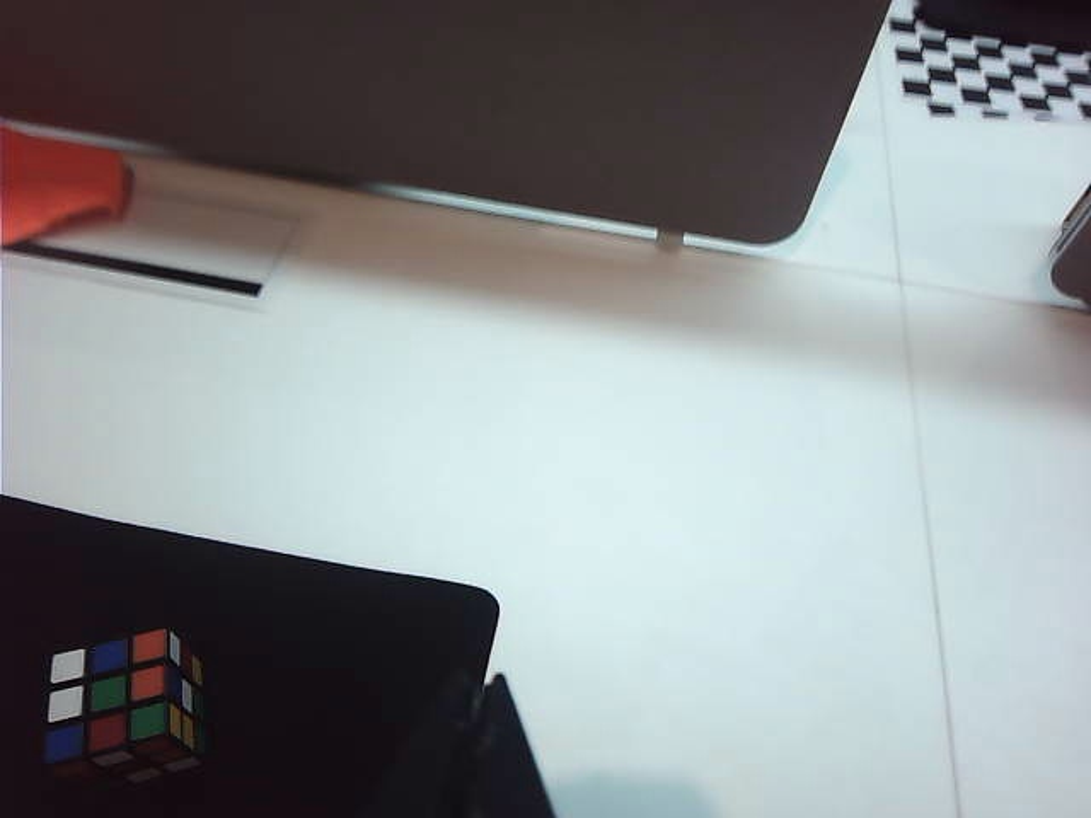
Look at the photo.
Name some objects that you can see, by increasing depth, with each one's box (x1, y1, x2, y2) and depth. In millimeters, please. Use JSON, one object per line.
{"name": "black mouse pad", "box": [0, 498, 498, 818], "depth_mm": 390}
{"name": "orange cloth", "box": [0, 126, 128, 245], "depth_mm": 659}
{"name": "checkerboard pattern sheet", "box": [888, 5, 1091, 123], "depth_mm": 873}

